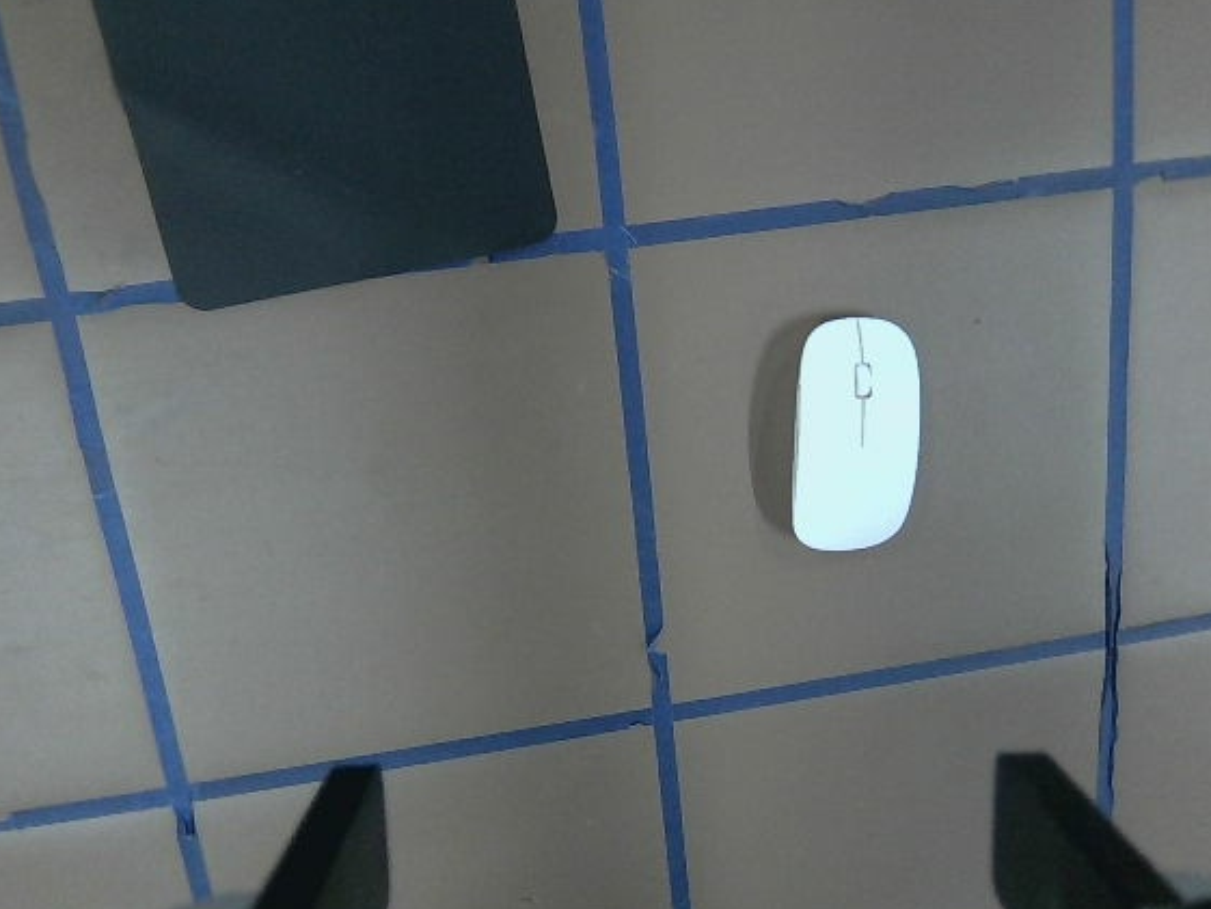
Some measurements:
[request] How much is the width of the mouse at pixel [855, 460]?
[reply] ~5.9 centimeters
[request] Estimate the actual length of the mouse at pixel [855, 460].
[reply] ~11.1 centimeters
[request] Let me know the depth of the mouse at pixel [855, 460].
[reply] ~46.3 centimeters
